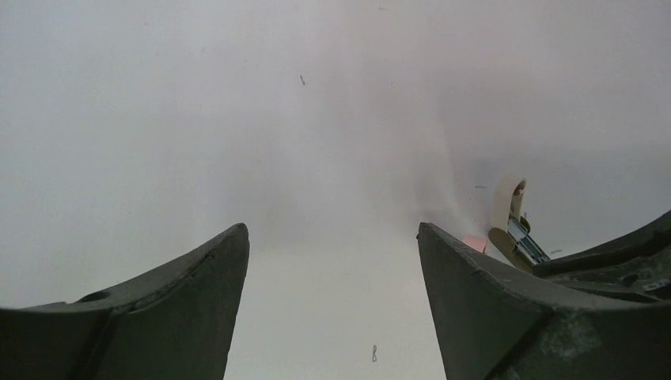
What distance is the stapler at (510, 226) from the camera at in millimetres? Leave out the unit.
304
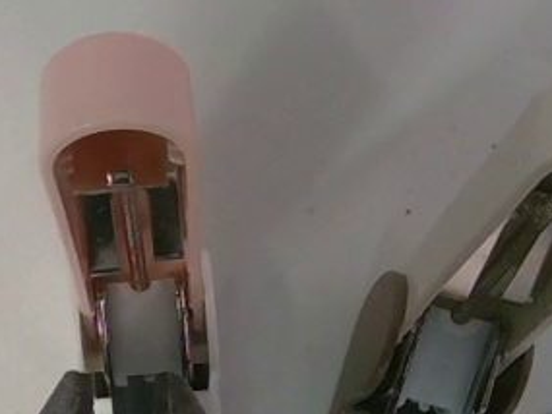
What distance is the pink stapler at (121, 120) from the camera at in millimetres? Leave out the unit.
108
